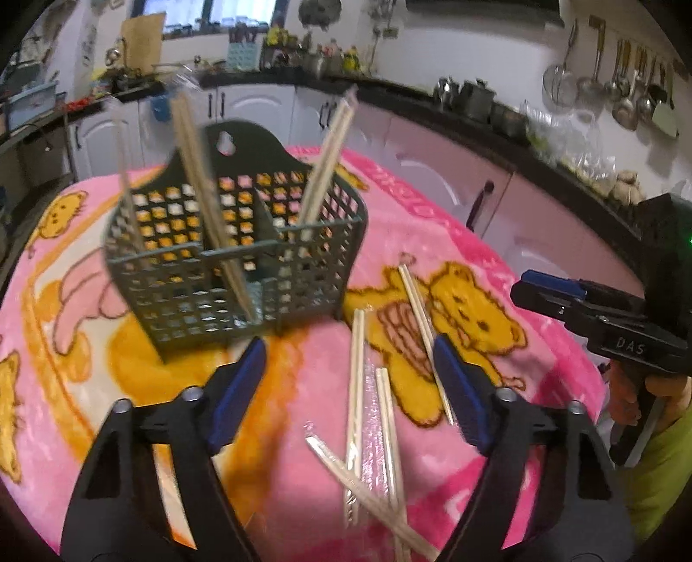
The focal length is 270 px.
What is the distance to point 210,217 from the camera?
6.69 inches

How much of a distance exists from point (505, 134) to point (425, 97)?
0.677 m

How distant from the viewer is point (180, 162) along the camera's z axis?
155 millimetres

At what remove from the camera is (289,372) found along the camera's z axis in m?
0.200

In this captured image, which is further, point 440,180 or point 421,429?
point 440,180

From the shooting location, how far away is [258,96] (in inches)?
42.04

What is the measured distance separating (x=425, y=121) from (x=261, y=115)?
3.272ft

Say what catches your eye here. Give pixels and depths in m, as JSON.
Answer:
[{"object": "dark green slotted utensil caddy", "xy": [233, 255], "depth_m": 0.154}, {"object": "pink bear blanket", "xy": [432, 208], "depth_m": 0.480}, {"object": "black counter", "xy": [533, 164], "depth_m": 0.326}]

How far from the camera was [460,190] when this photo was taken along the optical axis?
50.6cm

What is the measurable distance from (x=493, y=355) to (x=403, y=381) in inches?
4.49

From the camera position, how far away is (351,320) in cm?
25.2

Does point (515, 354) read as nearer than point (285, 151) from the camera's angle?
No

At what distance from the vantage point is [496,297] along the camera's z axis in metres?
0.319

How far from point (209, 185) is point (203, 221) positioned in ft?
0.087

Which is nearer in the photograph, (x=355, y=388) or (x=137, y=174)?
(x=355, y=388)

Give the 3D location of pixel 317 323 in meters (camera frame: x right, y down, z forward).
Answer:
(-0.026, 0.044, 0.243)

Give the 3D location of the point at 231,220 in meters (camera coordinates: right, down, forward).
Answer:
(-0.097, -0.046, 0.209)

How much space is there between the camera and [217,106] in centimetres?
100.2
